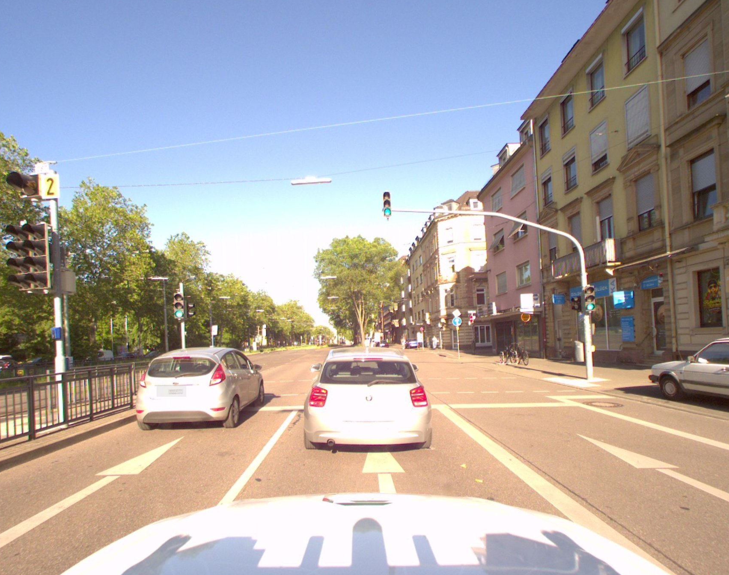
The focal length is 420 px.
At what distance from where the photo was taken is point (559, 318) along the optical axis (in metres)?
23.4

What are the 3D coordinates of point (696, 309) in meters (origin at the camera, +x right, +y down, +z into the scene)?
(10.95, 0.78, 14.12)

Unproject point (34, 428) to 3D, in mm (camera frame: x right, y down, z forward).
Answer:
(-5622, 2358, 6630)

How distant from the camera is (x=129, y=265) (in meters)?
41.1

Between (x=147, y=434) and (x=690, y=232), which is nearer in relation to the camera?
(x=147, y=434)

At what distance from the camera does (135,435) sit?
6534 mm

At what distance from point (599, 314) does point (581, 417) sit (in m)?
13.9

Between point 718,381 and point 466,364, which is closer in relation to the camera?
point 718,381

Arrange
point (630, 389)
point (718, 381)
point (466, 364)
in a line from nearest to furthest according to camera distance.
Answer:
point (718, 381), point (630, 389), point (466, 364)

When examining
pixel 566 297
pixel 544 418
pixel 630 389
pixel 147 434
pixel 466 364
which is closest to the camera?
pixel 147 434

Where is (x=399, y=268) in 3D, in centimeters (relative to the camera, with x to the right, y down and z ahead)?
(529, -278, 6635)

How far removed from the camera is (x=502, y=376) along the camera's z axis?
1603cm

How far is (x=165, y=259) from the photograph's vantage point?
53.5 metres

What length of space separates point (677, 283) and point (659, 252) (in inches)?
54.2

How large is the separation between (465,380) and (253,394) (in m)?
8.57

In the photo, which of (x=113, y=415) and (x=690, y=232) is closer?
(x=113, y=415)

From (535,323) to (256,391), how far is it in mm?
20988

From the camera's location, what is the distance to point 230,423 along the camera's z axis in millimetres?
6776

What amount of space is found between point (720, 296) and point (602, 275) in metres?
5.82

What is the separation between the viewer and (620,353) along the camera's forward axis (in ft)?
58.7

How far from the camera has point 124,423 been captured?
6.41 m

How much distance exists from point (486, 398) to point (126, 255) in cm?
4246

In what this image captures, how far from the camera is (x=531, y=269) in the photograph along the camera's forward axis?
26.4 m
